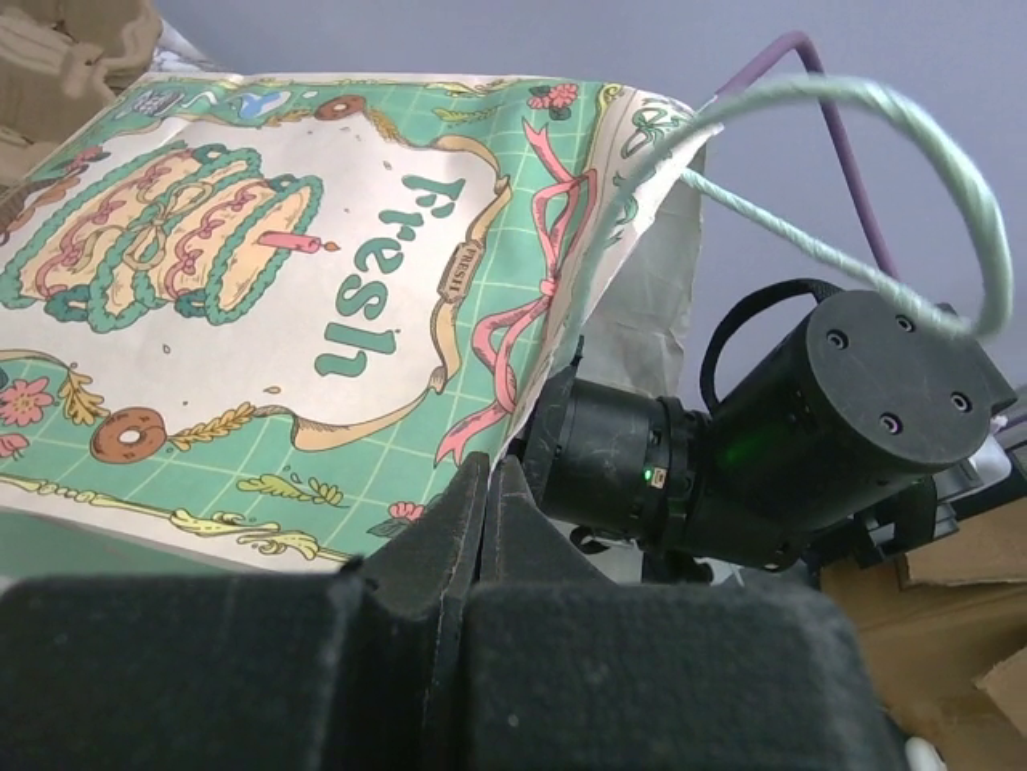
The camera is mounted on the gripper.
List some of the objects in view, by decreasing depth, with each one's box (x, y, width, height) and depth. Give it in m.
cardboard box: [822, 500, 205, 271]; 0.546 m
cardboard box: [0, 0, 162, 188]; 0.349 m

